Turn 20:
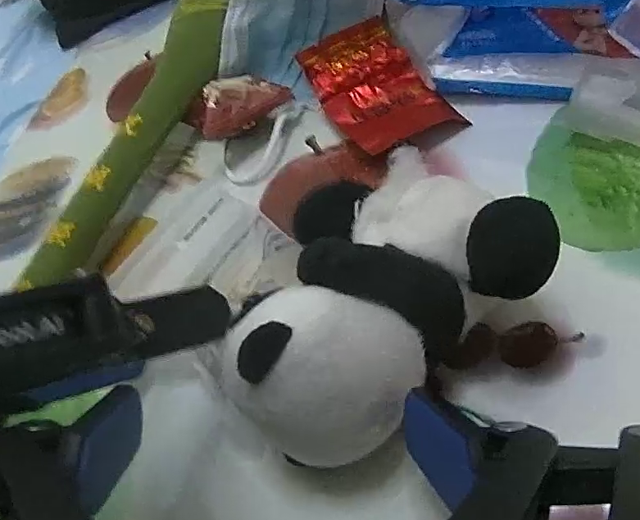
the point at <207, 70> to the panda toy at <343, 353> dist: 24 centimetres
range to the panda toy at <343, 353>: 16 centimetres
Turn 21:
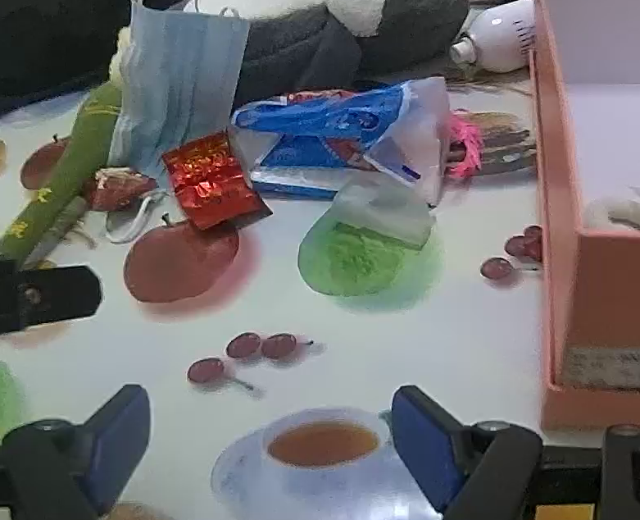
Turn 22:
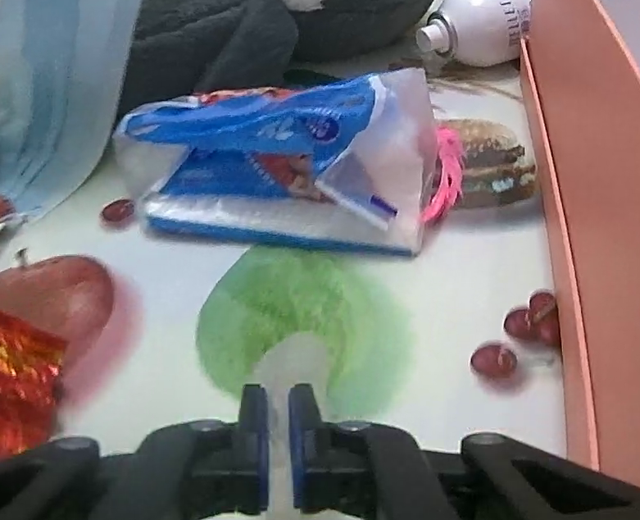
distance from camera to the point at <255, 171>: 29 centimetres
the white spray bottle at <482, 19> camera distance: 37 centimetres
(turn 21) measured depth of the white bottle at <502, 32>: 49 centimetres
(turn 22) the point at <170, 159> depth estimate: 30 centimetres
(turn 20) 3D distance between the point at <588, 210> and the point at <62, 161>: 35 centimetres
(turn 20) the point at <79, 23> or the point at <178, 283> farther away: the point at <79, 23>
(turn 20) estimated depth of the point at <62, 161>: 41 centimetres
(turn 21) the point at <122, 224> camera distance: 45 centimetres
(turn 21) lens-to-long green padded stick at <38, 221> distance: 43 centimetres
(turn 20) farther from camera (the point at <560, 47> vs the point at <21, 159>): the point at <21, 159>
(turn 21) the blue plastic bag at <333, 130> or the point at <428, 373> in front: the point at <428, 373>
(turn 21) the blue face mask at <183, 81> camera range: 44 centimetres
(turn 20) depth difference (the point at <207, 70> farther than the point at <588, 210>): 12 centimetres
